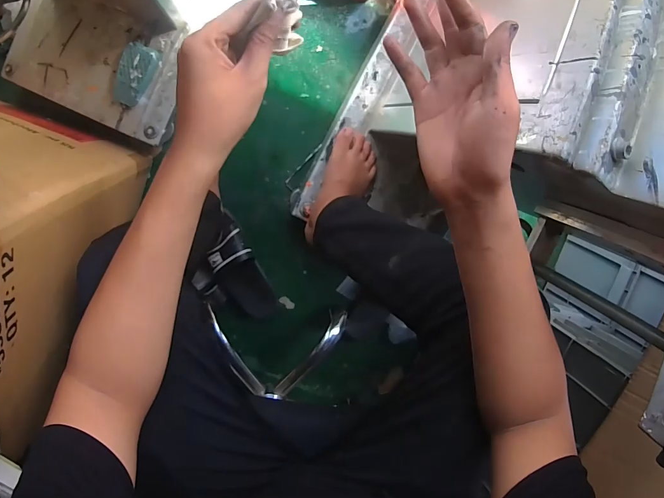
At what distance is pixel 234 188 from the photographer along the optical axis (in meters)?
0.848

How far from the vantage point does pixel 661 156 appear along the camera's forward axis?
0.691 feet

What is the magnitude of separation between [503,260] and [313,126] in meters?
0.673

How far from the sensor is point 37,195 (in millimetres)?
307

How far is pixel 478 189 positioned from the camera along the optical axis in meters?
0.247

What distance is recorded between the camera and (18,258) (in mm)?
265

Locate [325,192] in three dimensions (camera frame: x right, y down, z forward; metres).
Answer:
(-0.013, -0.106, 0.728)

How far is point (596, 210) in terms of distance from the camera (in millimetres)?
348

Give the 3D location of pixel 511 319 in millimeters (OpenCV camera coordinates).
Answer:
(142, 59, 284)

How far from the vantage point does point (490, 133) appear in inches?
8.63

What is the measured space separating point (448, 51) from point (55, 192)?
408 millimetres

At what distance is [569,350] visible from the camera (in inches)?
25.41

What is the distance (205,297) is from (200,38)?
71.5cm

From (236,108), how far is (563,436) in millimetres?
402

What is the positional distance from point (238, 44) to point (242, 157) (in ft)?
1.926

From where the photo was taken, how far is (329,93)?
0.831m

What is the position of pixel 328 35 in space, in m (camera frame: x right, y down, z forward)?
(-0.009, -0.479, 0.787)
